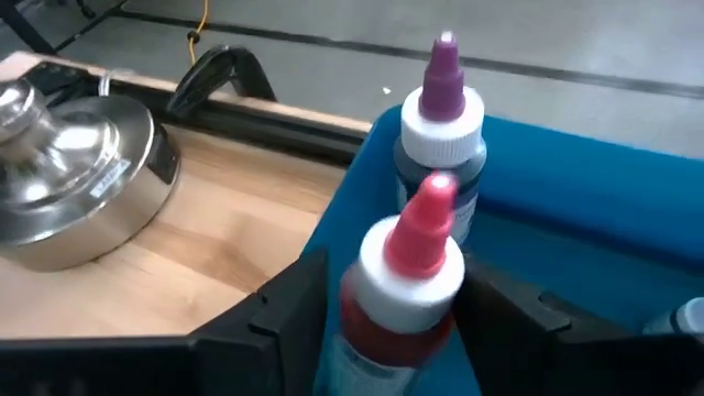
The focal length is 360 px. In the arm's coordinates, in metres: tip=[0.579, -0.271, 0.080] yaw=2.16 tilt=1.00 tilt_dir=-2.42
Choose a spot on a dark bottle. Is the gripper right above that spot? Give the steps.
Dark bottle: pixel (441, 132)
Where the gripper would land: (391, 259)
Gap right in the image ~ 0.020 m
Gap up in the image ~ 0.036 m
Image right, in the arm's axes = (cos(yaw), sin(yaw)) = (cos(2.16), sin(2.16)) = (-0.556, 0.831)
Image up, in the arm's axes = (-sin(yaw), cos(yaw)) = (-0.831, -0.556)
Move = gap right * image right + gap up * image up = 0.020 * (-0.556, 0.831) + 0.036 * (-0.831, -0.556) = (-0.041, -0.003) m
Goal = tip + move = (0.579, -0.271) + (-0.041, -0.003) = (0.538, -0.274) m
Length of the move = sqrt((-0.041)**2 + (-0.003)**2) = 0.041 m
Lined up (within 0.02 m)? 0.041 >= 0.02, so no
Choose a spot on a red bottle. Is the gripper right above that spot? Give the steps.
Red bottle: pixel (409, 275)
Where the gripper would land: (391, 259)
Gap right in the image ~ 0.006 m
Gap up in the image ~ -0.016 m
Image right, in the arm's axes = (cos(yaw), sin(yaw)) = (cos(2.16), sin(2.16)) = (-0.556, 0.831)
Image up, in the arm's axes = (-sin(yaw), cos(yaw)) = (-0.831, -0.556)
Move = gap right * image right + gap up * image up = 0.006 * (-0.556, 0.831) + (-0.016) * (-0.831, -0.556) = (0.010, 0.014) m
Goal = tip + move = (0.579, -0.271) + (0.010, 0.014) = (0.589, -0.257) m
Length of the move = sqrt(0.010**2 + 0.014**2) = 0.017 m
Lined up (within 0.02 m)? 0.017 < 0.02, so yes
